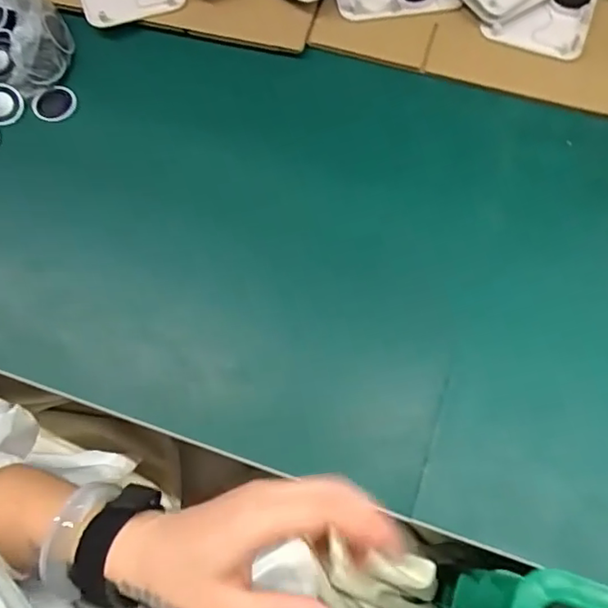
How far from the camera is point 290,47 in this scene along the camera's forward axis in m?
0.566

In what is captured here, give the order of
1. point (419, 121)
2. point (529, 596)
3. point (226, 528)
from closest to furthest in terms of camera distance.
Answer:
point (226, 528), point (529, 596), point (419, 121)

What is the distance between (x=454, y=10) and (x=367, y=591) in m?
0.558

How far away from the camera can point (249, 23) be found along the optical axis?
1.844 feet

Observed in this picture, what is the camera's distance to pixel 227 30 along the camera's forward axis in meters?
0.566

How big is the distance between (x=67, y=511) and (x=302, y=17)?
48.9cm

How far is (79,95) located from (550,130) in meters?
0.444

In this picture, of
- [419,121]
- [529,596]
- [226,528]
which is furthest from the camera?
[419,121]

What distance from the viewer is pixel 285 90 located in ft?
1.846

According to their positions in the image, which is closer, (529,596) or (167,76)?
(529,596)

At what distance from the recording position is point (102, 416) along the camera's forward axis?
0.585 meters

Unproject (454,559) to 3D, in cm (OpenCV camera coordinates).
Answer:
(13.8, 23.3, 52.8)

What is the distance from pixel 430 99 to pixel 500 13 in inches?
4.32

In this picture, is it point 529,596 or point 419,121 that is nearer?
point 529,596

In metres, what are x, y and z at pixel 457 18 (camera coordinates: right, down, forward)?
(0.155, -0.287, 0.580)

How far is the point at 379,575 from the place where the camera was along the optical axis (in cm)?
49.4

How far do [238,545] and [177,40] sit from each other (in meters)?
0.490

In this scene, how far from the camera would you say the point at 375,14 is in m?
0.577

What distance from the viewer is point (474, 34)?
0.577 m

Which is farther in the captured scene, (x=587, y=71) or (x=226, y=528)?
(x=587, y=71)

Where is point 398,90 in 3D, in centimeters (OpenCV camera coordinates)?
(9.2, -20.6, 55.6)

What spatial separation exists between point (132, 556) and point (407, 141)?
16.68 inches

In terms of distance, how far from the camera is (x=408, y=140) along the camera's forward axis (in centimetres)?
55.2
